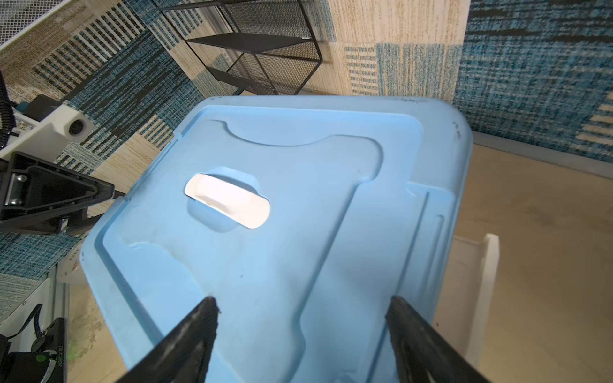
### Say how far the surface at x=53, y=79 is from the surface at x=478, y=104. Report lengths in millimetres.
Approximately 842 mm.

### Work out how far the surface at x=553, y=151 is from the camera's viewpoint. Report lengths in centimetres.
Approximately 28.1 cm.

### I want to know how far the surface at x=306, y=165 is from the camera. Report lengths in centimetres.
Approximately 16.9 cm.

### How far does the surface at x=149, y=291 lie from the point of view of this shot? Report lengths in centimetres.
Approximately 17.1 cm.

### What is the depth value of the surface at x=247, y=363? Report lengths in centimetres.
Approximately 11.3 cm.

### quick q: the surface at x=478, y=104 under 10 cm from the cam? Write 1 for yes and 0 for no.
0

